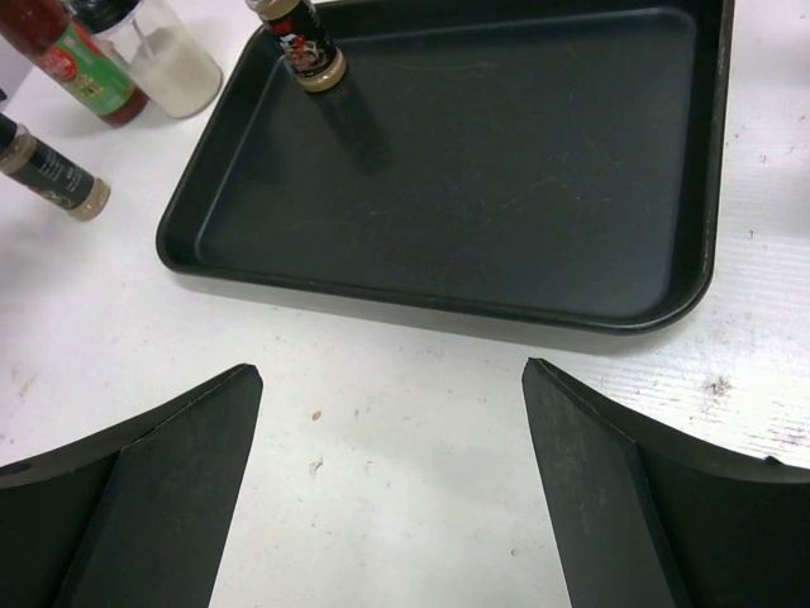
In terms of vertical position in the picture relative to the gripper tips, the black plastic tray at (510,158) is further up.
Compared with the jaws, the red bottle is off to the left.
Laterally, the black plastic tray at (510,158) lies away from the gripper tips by 6.9 cm right.
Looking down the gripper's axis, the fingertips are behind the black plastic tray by 18.2 cm.
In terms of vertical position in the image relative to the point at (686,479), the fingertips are further up.
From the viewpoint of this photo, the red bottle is 38.0 cm away.
